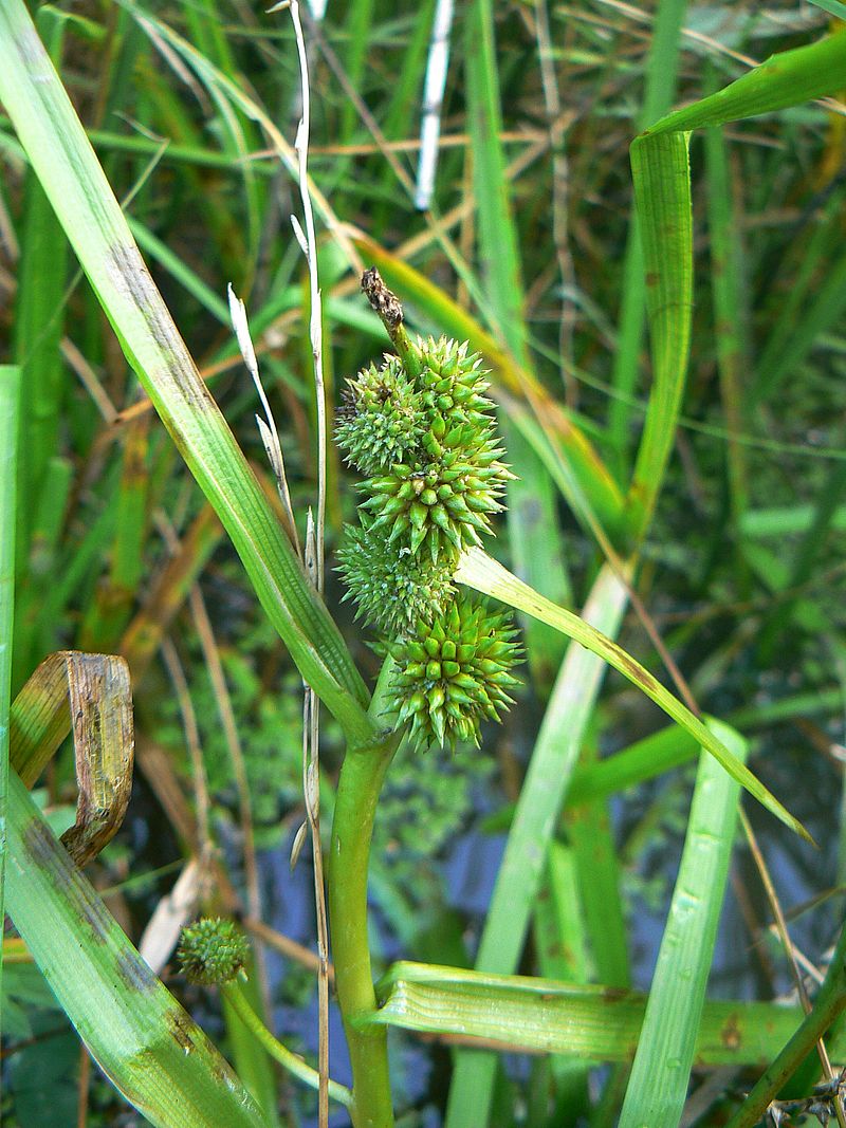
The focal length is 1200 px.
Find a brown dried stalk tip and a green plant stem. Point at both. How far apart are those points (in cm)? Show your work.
Brown dried stalk tip: pixel (390, 318), depth ≈ 15.3 cm
Green plant stem: pixel (277, 1046), depth ≈ 17.6 cm
Gap across the image ≈ 10.3 cm
Depth gap = 17.6 - 15.3 = 2.3 cm
Total distance = √(gap across the image² + depth gap²) = √(10.3² + 2.3²) = 10.6 cm
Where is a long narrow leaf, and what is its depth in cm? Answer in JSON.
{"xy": [561, 1014], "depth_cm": 18.8}
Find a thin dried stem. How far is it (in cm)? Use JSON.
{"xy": [319, 585], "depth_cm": 17.7}
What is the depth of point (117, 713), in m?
0.180
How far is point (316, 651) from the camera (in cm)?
16.8
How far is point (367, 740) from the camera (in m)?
0.168
